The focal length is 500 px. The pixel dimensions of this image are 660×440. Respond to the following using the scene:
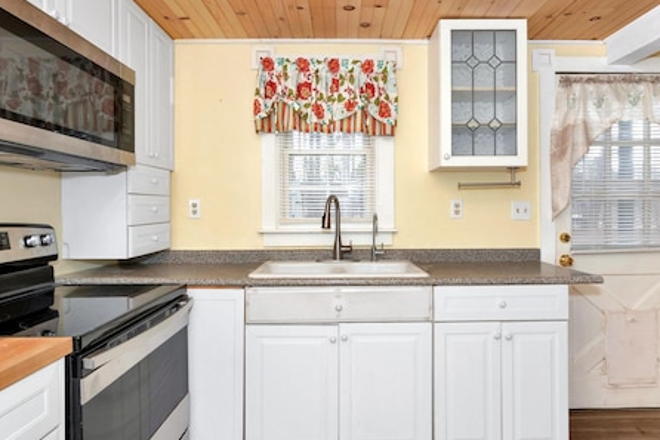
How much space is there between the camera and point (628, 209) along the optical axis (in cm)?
283

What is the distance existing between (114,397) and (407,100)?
6.78 feet

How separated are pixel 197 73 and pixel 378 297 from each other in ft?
5.31

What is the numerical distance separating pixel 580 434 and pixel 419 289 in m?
1.28

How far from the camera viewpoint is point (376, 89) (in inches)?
107

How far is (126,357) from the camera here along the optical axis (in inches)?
60.1

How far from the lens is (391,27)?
2584 millimetres

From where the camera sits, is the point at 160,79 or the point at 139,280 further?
the point at 160,79

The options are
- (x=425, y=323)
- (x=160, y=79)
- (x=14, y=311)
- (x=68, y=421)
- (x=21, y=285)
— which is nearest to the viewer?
(x=68, y=421)

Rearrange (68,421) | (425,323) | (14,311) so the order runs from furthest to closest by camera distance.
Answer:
(425,323), (14,311), (68,421)

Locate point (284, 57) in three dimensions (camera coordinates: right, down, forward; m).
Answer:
(-0.25, -0.91, 2.78)

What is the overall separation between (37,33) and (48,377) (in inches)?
39.6

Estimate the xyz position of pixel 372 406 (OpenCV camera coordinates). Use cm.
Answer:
(19, 81, 219)

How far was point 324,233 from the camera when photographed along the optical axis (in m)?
2.80

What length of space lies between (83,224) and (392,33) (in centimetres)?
181

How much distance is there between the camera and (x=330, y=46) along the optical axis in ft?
9.10

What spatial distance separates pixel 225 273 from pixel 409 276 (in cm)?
86

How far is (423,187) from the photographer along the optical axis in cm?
280

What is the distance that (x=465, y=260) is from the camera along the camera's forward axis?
278cm

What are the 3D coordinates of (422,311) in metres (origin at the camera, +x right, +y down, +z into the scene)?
(0.41, 0.40, 2.18)

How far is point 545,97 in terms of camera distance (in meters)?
2.80
